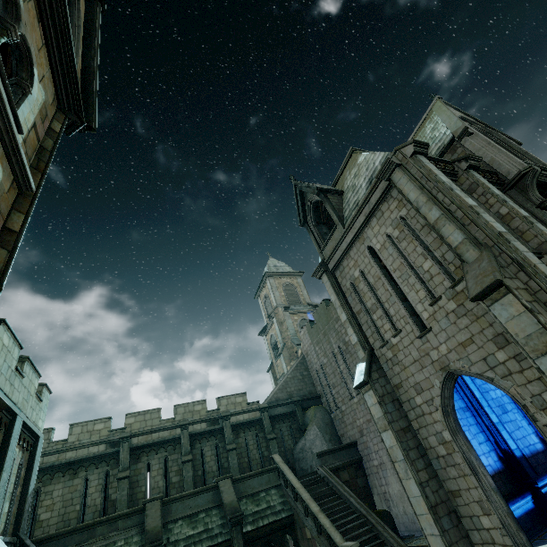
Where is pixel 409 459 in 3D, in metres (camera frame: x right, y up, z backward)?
(4.96, -6.75, -10.39)

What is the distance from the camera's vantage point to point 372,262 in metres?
13.3

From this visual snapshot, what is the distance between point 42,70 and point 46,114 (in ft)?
3.05

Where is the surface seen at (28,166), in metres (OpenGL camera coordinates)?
(-4.53, 1.98, -5.33)

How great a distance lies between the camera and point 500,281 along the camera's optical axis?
7285 mm

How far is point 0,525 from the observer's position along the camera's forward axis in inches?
400

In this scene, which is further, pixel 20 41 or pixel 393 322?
pixel 393 322

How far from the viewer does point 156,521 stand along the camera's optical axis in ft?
43.2

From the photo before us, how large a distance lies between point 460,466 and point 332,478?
9.05 m

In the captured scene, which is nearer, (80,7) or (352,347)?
(80,7)

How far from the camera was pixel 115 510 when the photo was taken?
16.0 metres

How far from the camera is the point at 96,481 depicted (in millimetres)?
16568

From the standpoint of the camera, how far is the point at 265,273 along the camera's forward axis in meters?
37.4

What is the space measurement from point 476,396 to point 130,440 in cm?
1943

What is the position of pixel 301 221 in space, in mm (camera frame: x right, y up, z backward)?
(1854, 3425, -18518)

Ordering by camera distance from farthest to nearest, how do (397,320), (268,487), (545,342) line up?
(268,487)
(397,320)
(545,342)

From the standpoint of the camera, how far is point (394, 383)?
12.1 m

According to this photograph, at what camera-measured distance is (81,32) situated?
8775 mm

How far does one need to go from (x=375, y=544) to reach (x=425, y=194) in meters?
14.6

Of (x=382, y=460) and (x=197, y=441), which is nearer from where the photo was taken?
(x=382, y=460)

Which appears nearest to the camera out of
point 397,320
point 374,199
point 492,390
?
point 397,320

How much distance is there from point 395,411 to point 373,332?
3.32 metres

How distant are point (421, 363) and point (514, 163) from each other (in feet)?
36.2
